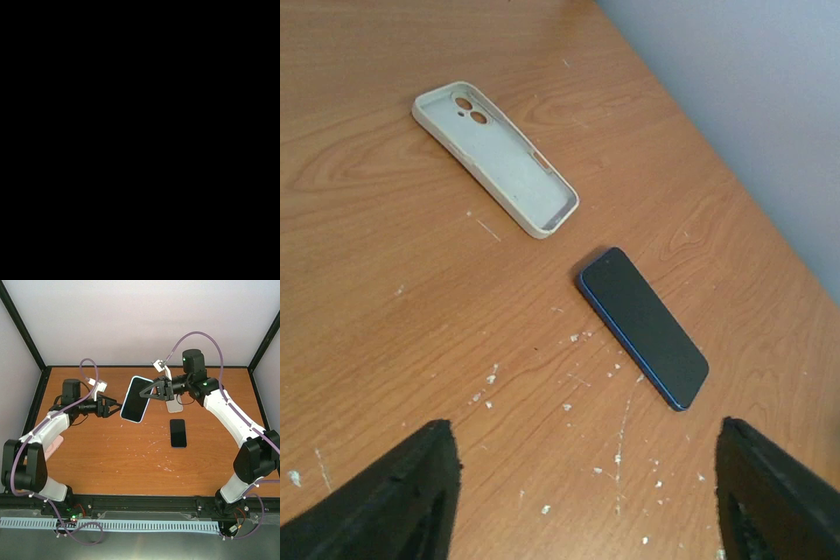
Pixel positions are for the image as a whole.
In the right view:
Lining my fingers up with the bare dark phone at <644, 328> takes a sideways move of 5.1 cm to the right.
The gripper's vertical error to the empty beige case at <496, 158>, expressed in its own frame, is 0.4 cm up.
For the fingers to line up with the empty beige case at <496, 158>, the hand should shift 7.6 cm to the left.
